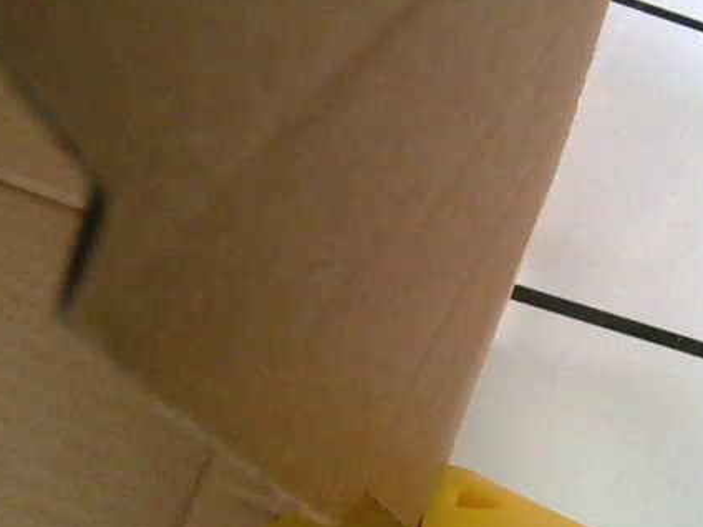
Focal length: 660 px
Query: Tell me how far into the scene point column 702, row 265 sits, measured from the camera. Use a full sentence.
Result: The distance from the camera to point column 702, row 265 is 15.2 cm.
Query: What depth would a depth sensor at the camera report for point column 690, row 22? Use a full sentence.
Result: Judging by eye, point column 690, row 22 is 18.4 cm from the camera.
Query: So how far away from us is point column 101, row 416 in this picture? Use a full sentence.
Result: The depth of point column 101, row 416 is 12.5 cm.
Query: what depth is point column 556, row 257 at
Use a full sentence.
Result: In this image, the depth of point column 556, row 257 is roughly 14.8 cm.
Query: Give the depth of point column 690, row 214 relative to the camera. Use a full sentence.
Result: Looking through the camera, point column 690, row 214 is about 15.7 cm away.
